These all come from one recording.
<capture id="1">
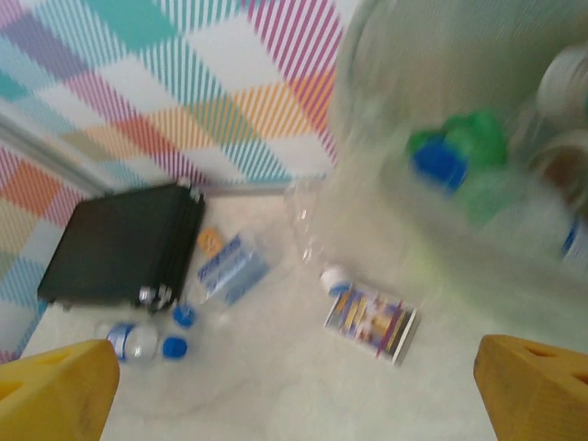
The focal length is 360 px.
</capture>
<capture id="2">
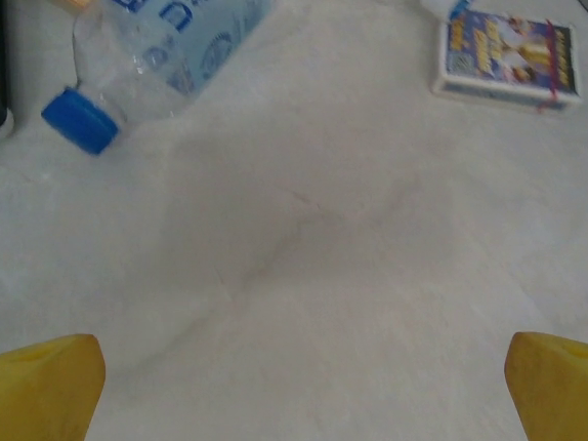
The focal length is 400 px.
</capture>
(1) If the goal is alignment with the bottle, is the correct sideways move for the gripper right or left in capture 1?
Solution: Right
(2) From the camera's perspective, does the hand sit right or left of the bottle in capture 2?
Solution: Right
